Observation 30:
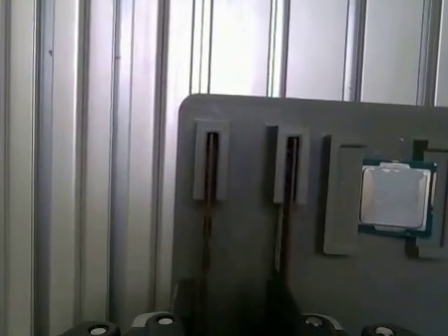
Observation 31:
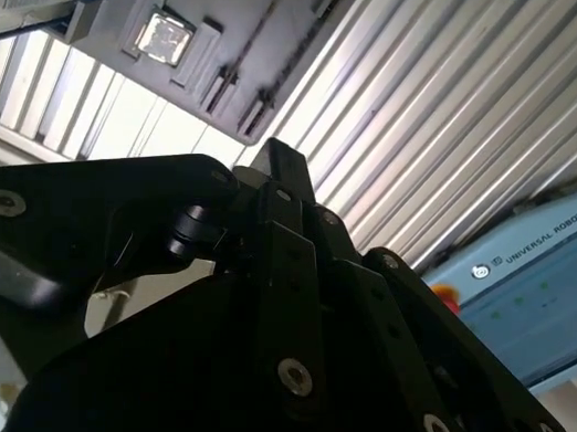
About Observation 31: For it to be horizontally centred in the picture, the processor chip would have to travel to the right.
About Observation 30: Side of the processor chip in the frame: right.
